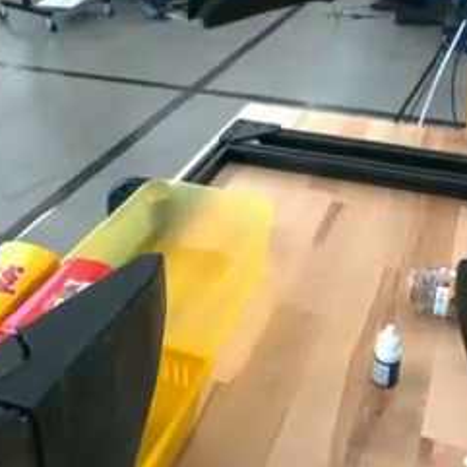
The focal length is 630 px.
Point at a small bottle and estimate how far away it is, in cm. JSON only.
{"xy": [386, 369], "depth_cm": 44.0}
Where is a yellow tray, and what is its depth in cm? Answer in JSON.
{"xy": [183, 367], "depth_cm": 40.4}
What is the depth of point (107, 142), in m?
2.729
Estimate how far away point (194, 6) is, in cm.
31.0
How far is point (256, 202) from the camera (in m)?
0.558
